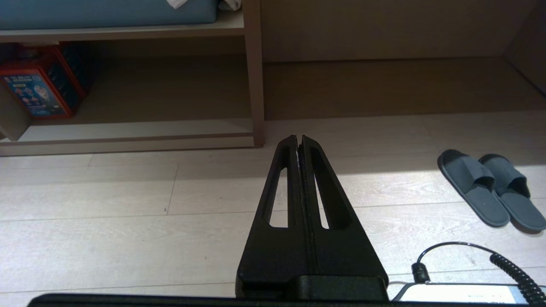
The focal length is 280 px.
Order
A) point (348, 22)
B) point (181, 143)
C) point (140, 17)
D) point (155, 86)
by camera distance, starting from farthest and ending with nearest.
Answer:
point (348, 22)
point (155, 86)
point (181, 143)
point (140, 17)

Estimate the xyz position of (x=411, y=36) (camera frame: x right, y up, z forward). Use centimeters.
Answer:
(60.6, 52.9, 122.7)

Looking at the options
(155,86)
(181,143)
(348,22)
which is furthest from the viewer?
(348,22)

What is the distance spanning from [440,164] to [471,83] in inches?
20.80

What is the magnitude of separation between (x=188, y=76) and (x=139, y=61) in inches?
10.11

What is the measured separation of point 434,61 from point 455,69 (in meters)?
0.099

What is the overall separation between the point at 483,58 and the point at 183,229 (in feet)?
4.954

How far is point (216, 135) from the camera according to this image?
3.030ft

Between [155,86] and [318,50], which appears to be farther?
[318,50]

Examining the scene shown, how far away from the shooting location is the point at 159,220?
80.3cm

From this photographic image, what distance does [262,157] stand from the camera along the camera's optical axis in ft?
3.120

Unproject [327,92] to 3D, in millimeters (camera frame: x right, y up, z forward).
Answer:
(220, 265, 1165)

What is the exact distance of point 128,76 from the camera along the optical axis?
3.653ft

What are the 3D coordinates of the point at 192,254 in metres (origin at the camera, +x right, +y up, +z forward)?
(-0.220, -0.263, 0.739)

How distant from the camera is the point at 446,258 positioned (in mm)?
730

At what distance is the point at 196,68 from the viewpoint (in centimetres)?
114.7

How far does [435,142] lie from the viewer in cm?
98.7

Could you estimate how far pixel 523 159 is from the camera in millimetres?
934

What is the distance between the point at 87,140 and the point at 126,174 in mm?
175

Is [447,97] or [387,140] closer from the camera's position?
[387,140]

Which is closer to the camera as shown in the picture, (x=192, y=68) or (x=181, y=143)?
(x=181, y=143)

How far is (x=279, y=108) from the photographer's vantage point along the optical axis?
3.634ft

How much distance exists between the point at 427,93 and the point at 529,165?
43.2 centimetres
